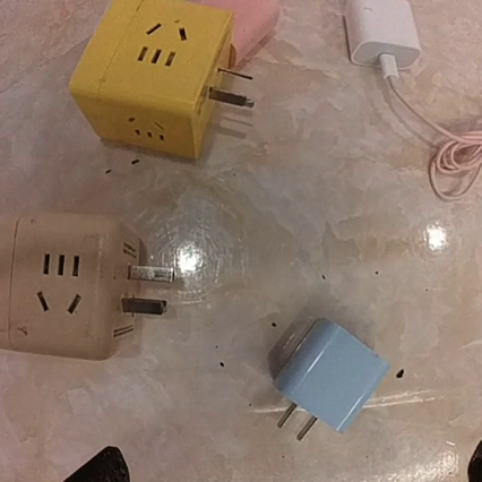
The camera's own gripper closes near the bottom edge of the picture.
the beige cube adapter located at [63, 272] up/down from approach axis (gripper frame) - up: 2.8 cm
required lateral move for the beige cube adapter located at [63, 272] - left
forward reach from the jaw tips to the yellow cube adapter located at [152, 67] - 10.4 cm
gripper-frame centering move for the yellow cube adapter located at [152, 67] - left: 5.9 cm / up: 10.0 cm
